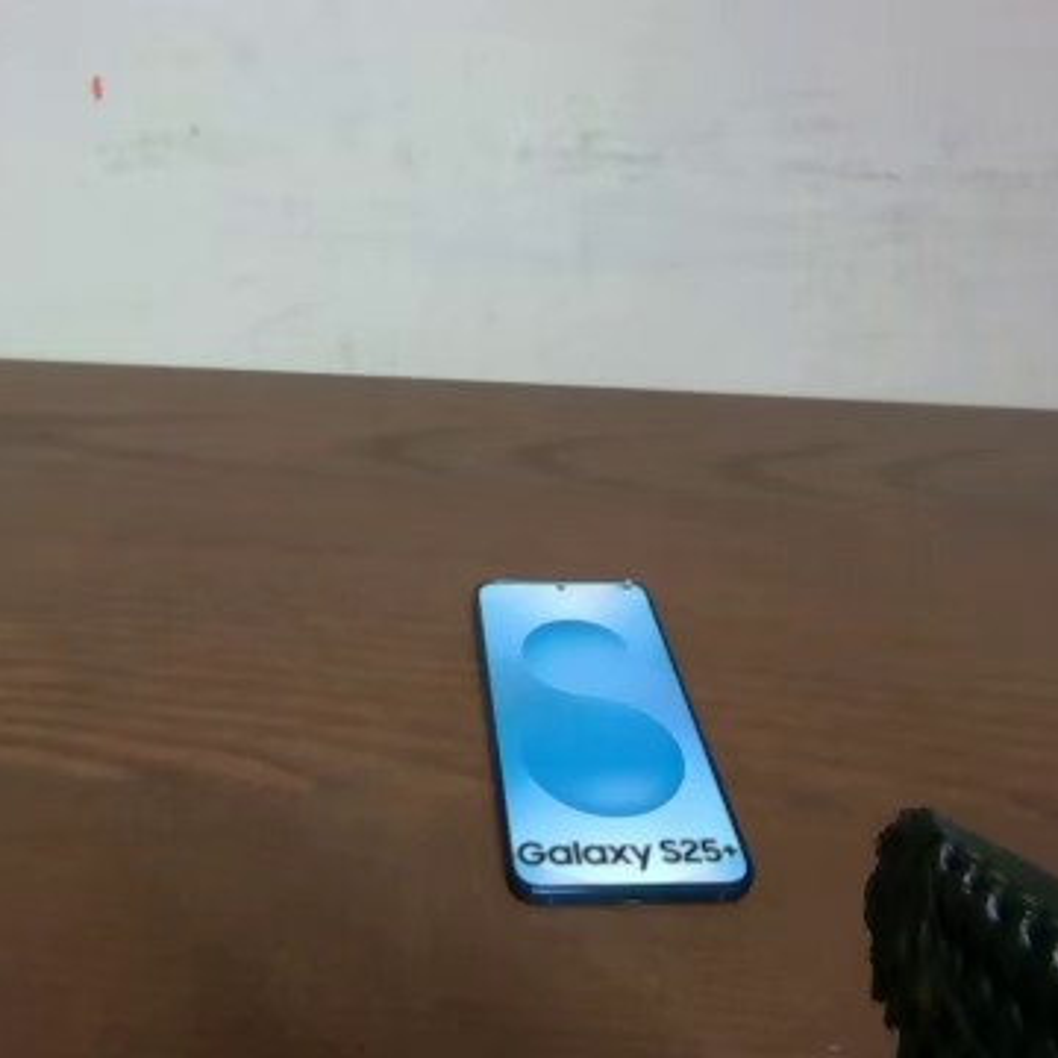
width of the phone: 7.4 centimetres.
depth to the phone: 29.6 centimetres.
